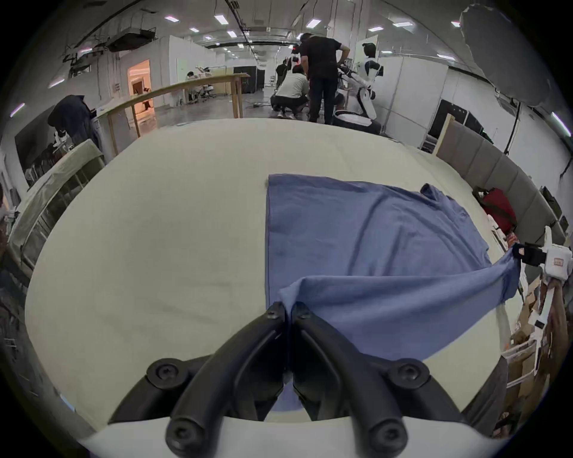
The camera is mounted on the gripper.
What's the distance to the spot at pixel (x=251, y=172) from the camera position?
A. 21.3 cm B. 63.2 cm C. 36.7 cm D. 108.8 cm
C
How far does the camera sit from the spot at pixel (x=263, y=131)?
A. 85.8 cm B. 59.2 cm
B
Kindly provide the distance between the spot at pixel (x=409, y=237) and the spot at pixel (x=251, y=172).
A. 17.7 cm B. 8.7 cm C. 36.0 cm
C
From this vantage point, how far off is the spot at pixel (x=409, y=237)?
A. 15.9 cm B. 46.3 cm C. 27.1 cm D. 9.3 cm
C
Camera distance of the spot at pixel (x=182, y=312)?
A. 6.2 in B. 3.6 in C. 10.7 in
A
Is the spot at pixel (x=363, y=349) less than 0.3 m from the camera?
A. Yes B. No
A
